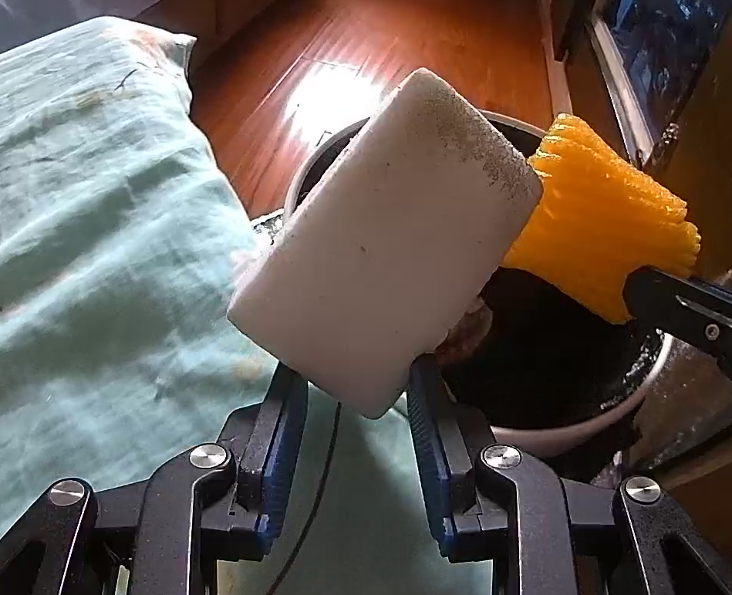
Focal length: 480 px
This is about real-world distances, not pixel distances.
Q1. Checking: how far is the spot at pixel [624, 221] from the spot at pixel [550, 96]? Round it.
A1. roughly 124 cm

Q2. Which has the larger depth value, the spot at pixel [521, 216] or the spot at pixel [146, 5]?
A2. the spot at pixel [146, 5]

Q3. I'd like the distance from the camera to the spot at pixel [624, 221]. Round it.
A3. 14 cm.

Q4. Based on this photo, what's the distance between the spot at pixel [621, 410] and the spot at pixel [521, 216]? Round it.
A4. About 11 cm.

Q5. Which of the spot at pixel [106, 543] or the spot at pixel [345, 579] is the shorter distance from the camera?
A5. The spot at pixel [106, 543] is closer.

